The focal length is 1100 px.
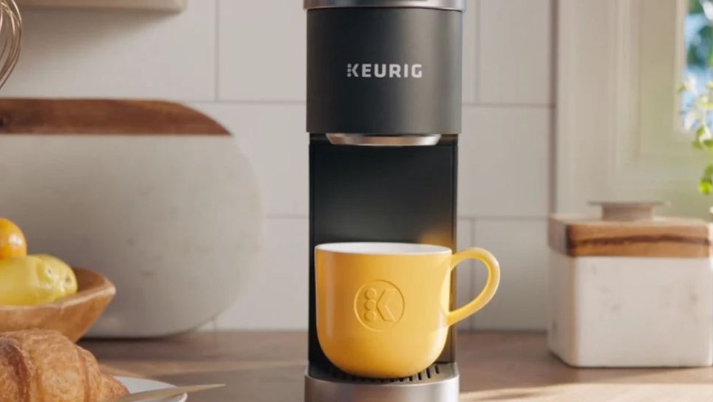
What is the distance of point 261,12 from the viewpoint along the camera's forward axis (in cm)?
126

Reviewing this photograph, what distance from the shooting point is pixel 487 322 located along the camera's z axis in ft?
4.23

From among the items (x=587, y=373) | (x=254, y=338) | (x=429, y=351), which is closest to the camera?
(x=429, y=351)

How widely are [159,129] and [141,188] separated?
0.07m

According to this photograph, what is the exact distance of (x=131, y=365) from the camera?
3.56 feet

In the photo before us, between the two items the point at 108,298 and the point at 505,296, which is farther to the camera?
the point at 505,296

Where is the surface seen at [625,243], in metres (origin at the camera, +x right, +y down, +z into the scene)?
(0.26, 0.04, 1.06)

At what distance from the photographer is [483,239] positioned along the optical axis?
1276 millimetres

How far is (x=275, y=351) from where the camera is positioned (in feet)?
3.77

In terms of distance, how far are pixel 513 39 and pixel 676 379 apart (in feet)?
1.46

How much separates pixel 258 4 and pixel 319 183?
47 centimetres

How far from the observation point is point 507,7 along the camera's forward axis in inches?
49.6

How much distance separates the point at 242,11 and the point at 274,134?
0.47ft

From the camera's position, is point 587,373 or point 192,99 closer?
point 587,373

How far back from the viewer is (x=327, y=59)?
787 millimetres

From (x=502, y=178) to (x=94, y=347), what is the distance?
1.61 feet

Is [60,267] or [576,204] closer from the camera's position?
[60,267]

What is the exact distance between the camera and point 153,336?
49.2 inches

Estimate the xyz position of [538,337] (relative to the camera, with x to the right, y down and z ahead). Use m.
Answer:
(0.21, 0.15, 1.25)

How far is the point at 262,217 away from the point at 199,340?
0.51 feet

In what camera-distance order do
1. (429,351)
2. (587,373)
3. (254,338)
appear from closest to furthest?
(429,351) → (587,373) → (254,338)

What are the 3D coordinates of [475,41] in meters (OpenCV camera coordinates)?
(0.14, -0.18, 1.26)

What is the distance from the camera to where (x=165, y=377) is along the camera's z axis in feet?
3.36
